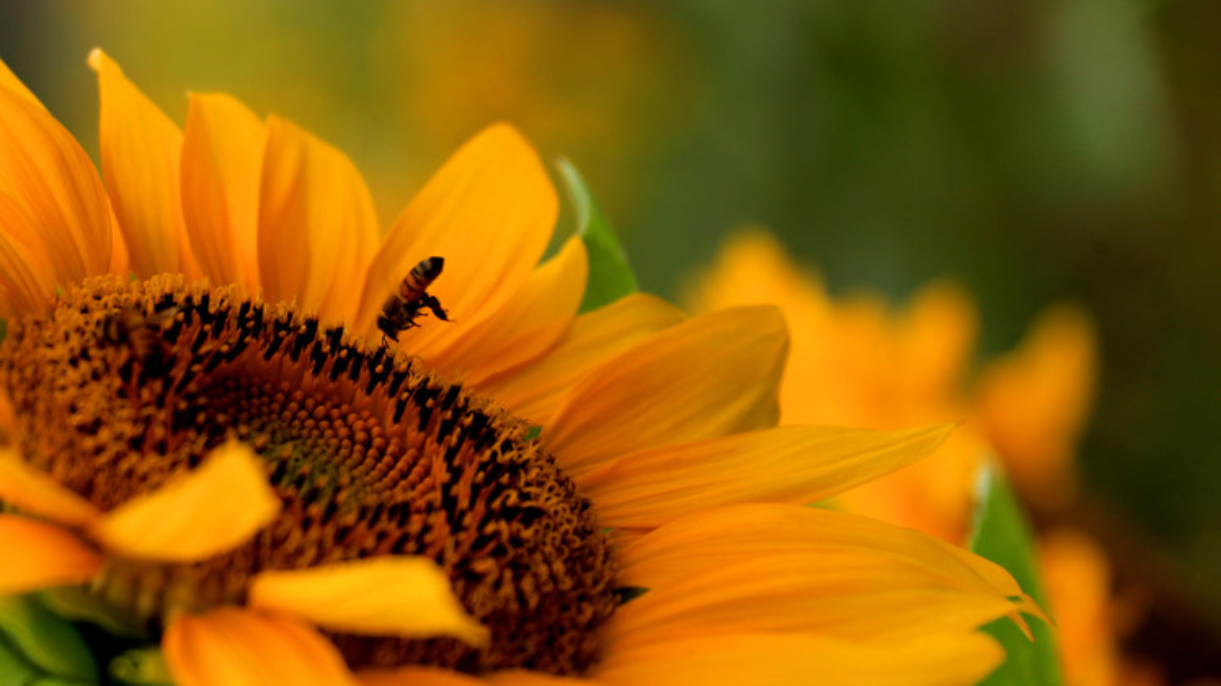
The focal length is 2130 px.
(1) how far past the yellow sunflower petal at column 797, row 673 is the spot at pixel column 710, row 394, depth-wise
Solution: 8.1 centimeters.
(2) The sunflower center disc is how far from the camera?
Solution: 34.6 centimeters.
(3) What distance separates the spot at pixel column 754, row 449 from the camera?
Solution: 36.0 centimeters.
